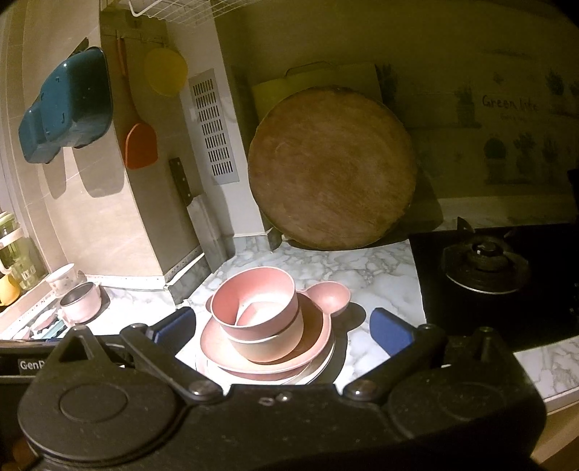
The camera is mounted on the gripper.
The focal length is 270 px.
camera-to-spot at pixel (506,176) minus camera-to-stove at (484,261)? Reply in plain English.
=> 0.151 m farther.
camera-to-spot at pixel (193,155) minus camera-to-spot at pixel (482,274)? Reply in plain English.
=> 0.258 m farther.
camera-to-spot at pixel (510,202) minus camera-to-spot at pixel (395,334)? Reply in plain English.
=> 0.459 m farther.
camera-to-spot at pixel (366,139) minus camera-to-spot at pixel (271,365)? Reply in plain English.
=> 0.158 m farther.
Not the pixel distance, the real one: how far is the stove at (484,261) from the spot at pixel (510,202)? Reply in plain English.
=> My estimate is 0.369 m.
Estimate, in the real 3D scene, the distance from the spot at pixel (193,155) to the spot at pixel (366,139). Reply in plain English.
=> Straight line: 0.429 m.
